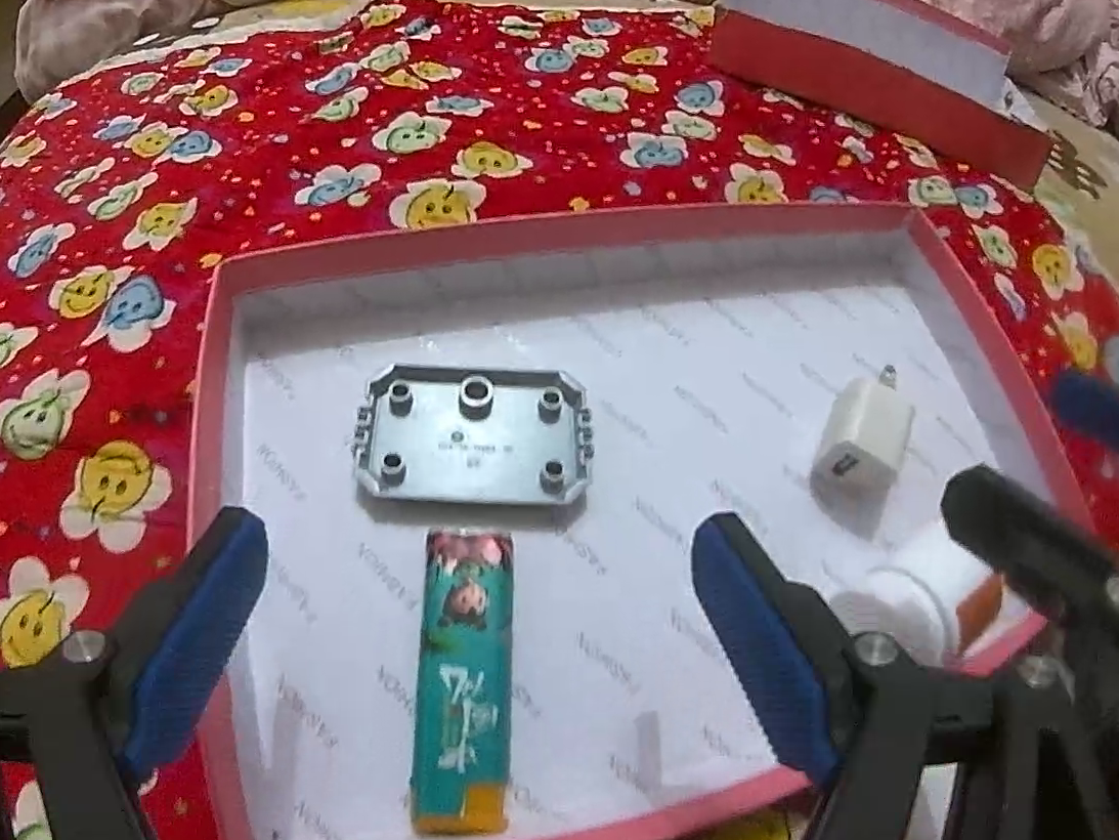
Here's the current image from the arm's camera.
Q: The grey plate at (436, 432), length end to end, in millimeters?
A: 69 millimeters
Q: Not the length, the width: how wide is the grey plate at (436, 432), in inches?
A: 1.6 inches
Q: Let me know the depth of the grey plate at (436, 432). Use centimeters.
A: 18.7 centimeters
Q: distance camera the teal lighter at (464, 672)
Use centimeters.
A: 13.9 centimeters
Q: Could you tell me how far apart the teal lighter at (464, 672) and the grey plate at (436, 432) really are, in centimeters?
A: 7.2 centimeters
